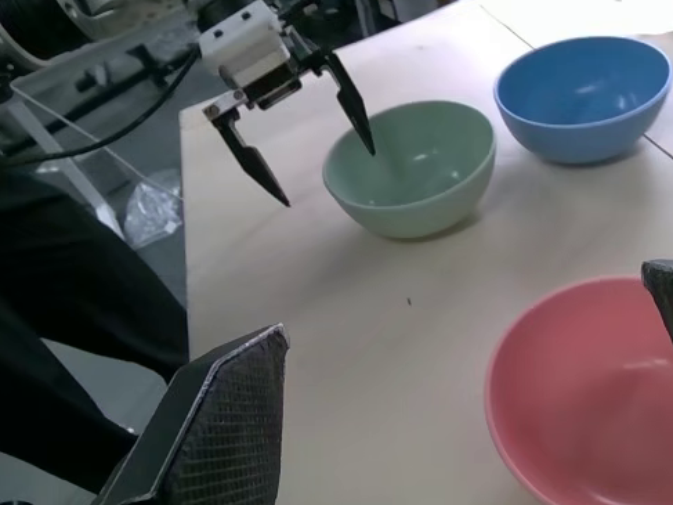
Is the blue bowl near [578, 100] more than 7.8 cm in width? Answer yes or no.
yes
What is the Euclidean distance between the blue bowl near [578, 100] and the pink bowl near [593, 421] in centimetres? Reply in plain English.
My estimate is 30.7 cm.
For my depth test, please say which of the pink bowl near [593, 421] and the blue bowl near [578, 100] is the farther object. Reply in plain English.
The blue bowl, by depth.
